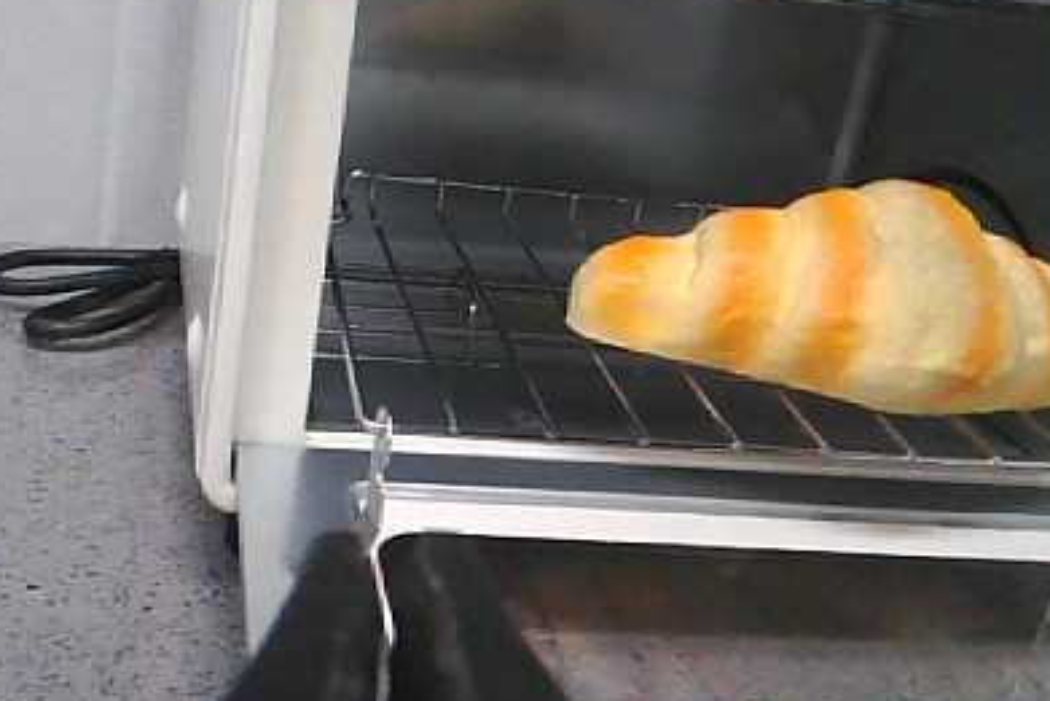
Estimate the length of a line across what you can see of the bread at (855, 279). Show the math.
Physical size ≈ 6.1 cm
Endpoints: (855, 186), (855, 406)
Size in the image = 406 - 186 = 220 px
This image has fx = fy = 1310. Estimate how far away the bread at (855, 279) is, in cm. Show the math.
Depth = focal length × physical size / size in the image = 1310 × 6.1 / 220 = 36.3 cm
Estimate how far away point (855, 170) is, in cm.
59.5
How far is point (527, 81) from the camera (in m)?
0.579
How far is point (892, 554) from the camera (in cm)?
35.5
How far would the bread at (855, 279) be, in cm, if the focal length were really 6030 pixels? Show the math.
Depth = focal length × physical size / size in the image = 6030 × 6.1 / 220 = 167.2 cm
